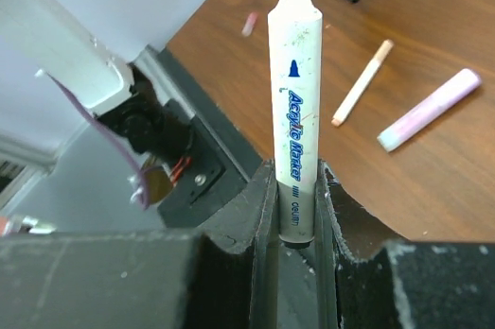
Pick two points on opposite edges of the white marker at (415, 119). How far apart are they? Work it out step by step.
Real size ≈ 11.8 cm
Opposite edges: (381, 145), (476, 73)
Size in the image = √((476 − 381)² + (145 − 73)²) = 119 px
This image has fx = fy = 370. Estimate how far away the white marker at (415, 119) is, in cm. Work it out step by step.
Depth = focal length × real size ÷ size in the image = 370 × 11.8 ÷ 119 = 36.7 cm
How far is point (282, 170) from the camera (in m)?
0.12
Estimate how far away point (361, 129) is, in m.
0.43
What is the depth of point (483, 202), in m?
0.34
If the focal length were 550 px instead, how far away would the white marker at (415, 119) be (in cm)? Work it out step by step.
Depth = focal length × real size ÷ size in the image = 550 × 11.8 ÷ 119 = 54.5 cm
